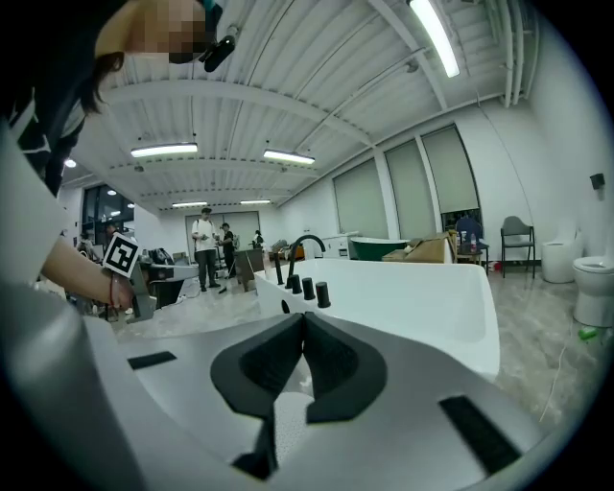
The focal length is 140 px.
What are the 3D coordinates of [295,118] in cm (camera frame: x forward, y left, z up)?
(210.3, 18.9, 219.8)

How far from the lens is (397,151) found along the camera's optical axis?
104.22 inches

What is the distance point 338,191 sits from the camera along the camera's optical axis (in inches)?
168.25

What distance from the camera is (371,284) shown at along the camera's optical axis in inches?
25.03

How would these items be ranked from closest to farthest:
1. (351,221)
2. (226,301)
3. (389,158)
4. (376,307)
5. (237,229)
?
1. (376,307)
2. (226,301)
3. (389,158)
4. (351,221)
5. (237,229)

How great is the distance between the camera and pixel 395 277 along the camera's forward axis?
0.656 metres

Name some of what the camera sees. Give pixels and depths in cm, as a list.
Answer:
- bathtub (422, 298): 40.2 cm

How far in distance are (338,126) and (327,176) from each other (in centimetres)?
223.6

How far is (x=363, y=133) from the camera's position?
8.537ft

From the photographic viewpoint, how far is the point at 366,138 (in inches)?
106.03

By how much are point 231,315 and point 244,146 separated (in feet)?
10.303

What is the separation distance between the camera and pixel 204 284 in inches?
108.04

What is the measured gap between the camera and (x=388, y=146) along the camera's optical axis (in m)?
2.709

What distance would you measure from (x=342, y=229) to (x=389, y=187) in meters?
1.842

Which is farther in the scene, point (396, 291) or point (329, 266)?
point (329, 266)

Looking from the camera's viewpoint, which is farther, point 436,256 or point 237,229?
point 237,229

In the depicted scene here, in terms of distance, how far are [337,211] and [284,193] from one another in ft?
8.144

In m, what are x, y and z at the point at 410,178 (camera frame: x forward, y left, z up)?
(2.581, -2.215, 1.369)
